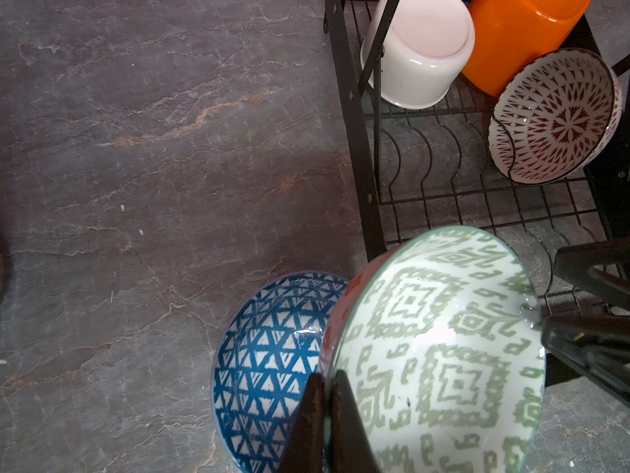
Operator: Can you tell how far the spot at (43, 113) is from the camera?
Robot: That's 0.274 m.
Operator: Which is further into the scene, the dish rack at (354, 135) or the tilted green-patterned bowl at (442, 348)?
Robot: My answer is the dish rack.
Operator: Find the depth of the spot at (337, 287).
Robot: It's roughly 0.174 m from the lens.
